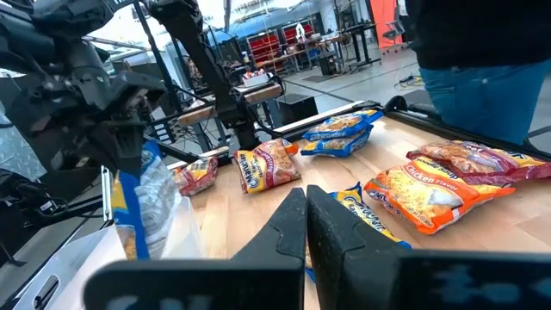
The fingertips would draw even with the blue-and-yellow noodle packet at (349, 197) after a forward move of 244mm.
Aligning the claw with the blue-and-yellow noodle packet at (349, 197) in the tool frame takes 89mm right and 132mm down.
